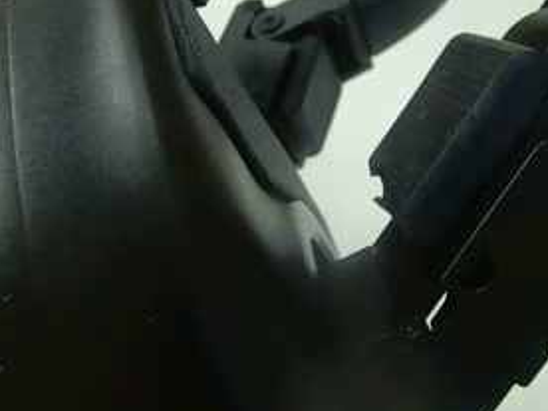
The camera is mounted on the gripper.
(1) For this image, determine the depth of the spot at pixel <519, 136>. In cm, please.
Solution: 4.9 centimetres
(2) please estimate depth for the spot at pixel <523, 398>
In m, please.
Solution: 0.228 metres
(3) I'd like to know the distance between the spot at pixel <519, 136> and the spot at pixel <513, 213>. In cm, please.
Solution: 0.7 centimetres
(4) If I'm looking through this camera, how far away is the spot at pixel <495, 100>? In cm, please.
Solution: 4.8 centimetres
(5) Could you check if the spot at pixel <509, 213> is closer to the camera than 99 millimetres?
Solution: yes
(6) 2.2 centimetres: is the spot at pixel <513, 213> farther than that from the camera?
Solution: yes
